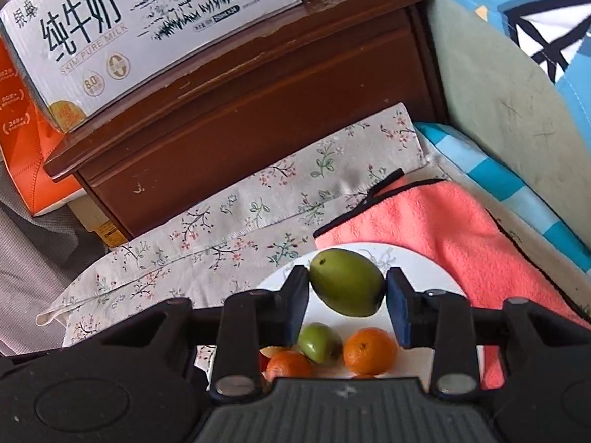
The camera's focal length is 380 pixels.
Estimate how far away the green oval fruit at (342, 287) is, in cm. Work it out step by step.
Actual size ≈ 2.3 cm
Edge pixels: (332, 309), (360, 255)
Apparent size = √((360 − 332)² + (309 − 255)²) = 61 px
Distance = focal length × actual size / apparent size = 380 × 2.3 / 61 = 14.3 cm
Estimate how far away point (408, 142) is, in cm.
40.9
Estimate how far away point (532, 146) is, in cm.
29.1
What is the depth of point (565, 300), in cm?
20.6
